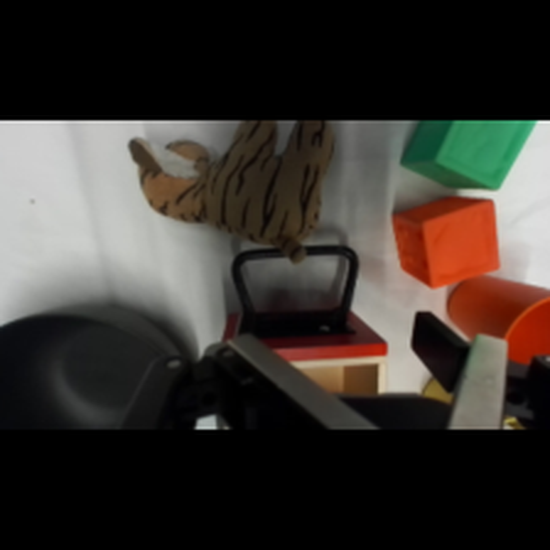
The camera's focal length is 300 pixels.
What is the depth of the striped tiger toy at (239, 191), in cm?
21.0
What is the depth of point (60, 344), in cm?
28.1
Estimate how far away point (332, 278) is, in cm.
28.6
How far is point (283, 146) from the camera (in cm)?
24.9
